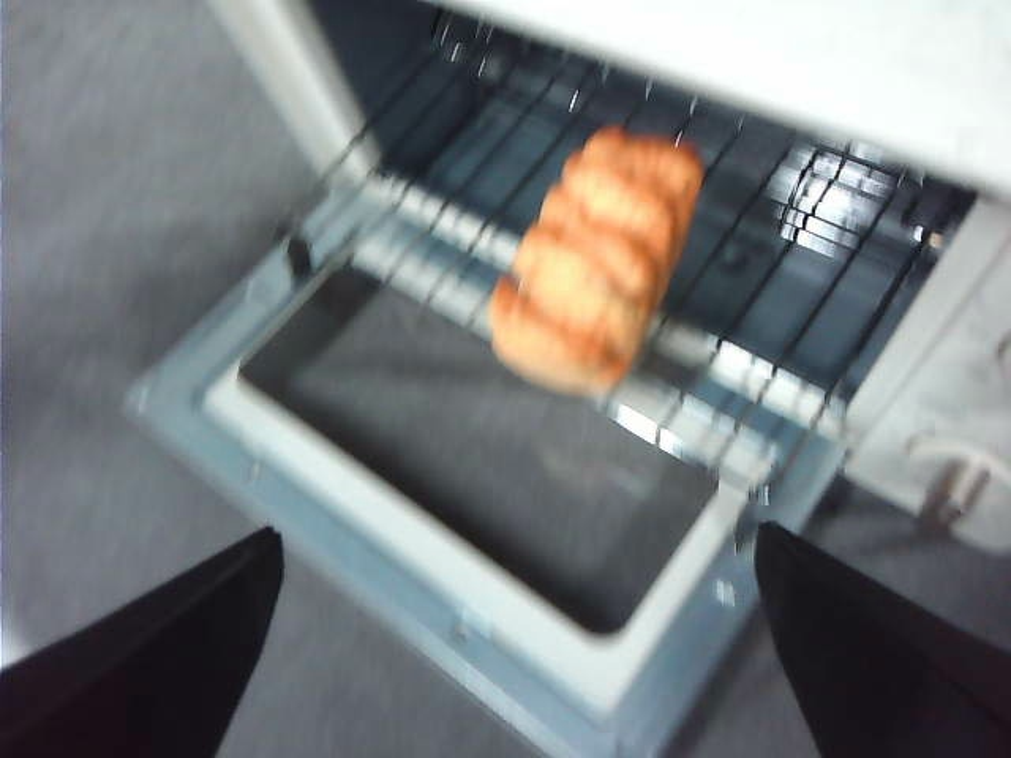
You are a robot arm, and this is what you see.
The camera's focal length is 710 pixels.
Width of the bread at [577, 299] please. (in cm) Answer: 5.5 cm.
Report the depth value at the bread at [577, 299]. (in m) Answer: 0.248 m.
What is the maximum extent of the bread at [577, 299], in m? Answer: 0.105 m.
